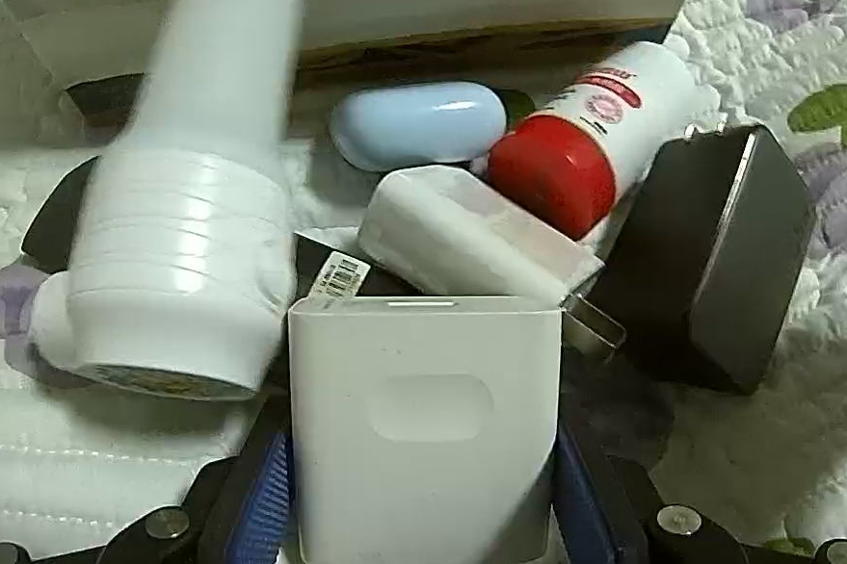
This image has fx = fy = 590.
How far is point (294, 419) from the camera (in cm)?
10.1
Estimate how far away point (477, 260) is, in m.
0.13
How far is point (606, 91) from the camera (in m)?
0.16
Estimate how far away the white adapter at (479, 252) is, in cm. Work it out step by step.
Actual size ≈ 7.0 cm
Endpoints: (377, 189), (621, 341)
Size in the image = √((621 - 377)² + (341 - 189)²) = 287 px
Distance = focal length × actual size / size in the image = 590 × 7.0 / 287 = 14.4 cm
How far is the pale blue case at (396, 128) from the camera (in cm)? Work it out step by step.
Actual size ≈ 5.1 cm
Endpoints: (329, 134), (507, 120)
Size in the image = √((507 - 329)² + (134 - 120)²) = 179 px
Distance = focal length × actual size / size in the image = 590 × 5.1 / 179 = 16.8 cm
